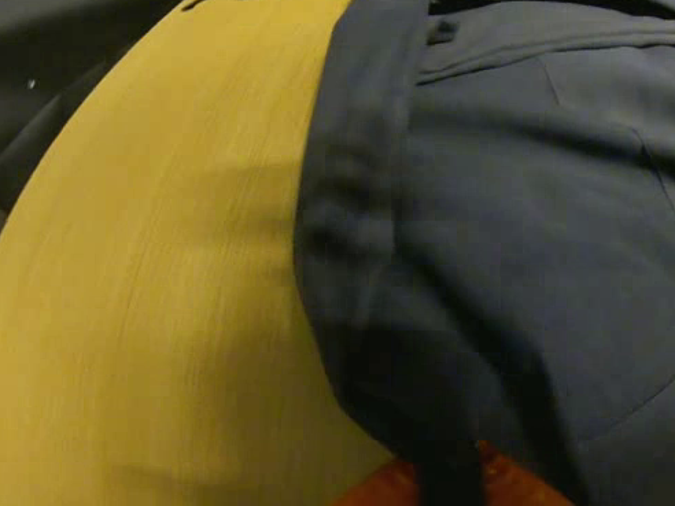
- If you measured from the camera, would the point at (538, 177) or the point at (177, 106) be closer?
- It looks like the point at (538, 177) is nearer.
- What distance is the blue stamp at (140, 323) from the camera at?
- I can't answer that: there isn't a blue stamp in the photo.
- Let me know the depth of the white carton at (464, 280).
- This image doesn't seem to have a white carton in it.
